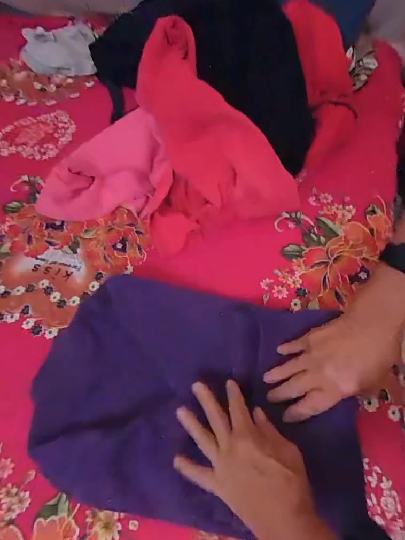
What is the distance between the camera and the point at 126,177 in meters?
0.603

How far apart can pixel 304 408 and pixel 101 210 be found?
1.592 feet

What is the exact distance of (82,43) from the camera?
0.823 meters

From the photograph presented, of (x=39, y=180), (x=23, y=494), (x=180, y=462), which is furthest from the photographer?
(x=39, y=180)

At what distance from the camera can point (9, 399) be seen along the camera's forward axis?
18.00 inches

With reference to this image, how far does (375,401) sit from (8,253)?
2.155 ft

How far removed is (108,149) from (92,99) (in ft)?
0.914

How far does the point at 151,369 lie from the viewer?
0.442 meters

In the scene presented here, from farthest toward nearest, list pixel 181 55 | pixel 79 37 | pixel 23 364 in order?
pixel 79 37, pixel 181 55, pixel 23 364

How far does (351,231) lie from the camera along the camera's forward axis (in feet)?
1.829

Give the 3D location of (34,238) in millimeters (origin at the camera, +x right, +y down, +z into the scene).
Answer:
(-323, -60, 589)

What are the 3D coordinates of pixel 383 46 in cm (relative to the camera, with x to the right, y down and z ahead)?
(47.8, -58.9, 80.9)

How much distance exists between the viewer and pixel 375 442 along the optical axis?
40.7 centimetres

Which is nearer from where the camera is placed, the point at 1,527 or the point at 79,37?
the point at 1,527

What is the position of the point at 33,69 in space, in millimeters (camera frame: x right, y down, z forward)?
(-465, -550, 842)

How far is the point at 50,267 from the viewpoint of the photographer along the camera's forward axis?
558mm

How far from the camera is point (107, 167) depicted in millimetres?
604

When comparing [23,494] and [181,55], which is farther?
[181,55]

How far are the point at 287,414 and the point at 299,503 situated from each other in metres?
0.115

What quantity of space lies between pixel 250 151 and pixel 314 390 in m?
0.411

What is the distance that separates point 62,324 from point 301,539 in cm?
42.4

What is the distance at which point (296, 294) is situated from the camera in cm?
49.9

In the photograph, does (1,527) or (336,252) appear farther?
(336,252)
